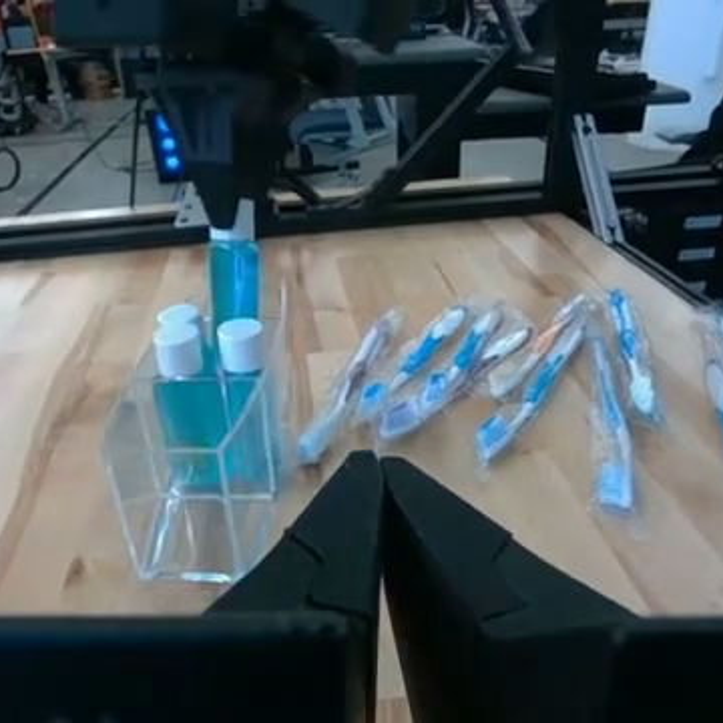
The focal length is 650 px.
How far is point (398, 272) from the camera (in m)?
0.574
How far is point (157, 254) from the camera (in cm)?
64.6
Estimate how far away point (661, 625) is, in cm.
3.6
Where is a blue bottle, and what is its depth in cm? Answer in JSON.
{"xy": [185, 388], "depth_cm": 31.0}
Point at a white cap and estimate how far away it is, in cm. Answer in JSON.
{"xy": [239, 334], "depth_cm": 30.6}
